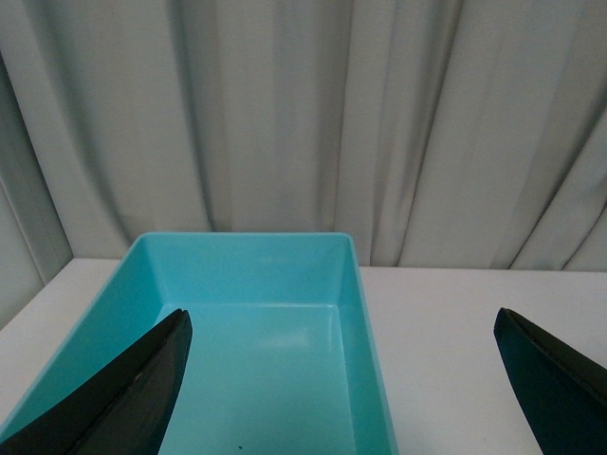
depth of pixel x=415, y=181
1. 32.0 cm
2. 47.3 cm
2. 47.3 cm
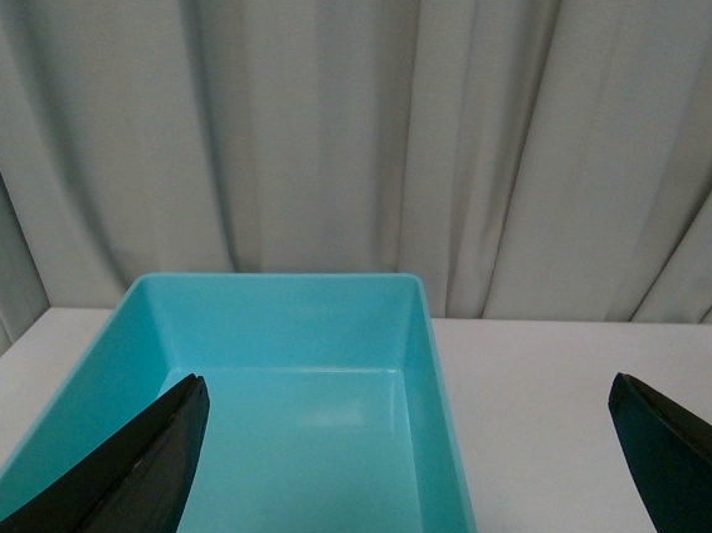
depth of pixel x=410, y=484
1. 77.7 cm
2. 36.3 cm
2. 36.3 cm
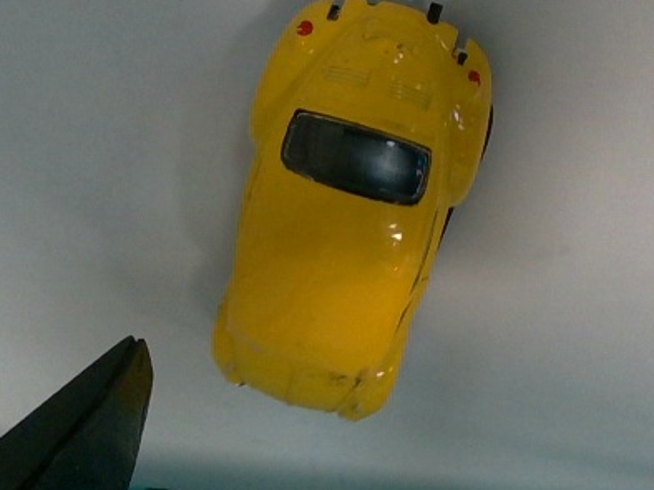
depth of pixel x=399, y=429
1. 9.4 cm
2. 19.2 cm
2. 19.2 cm
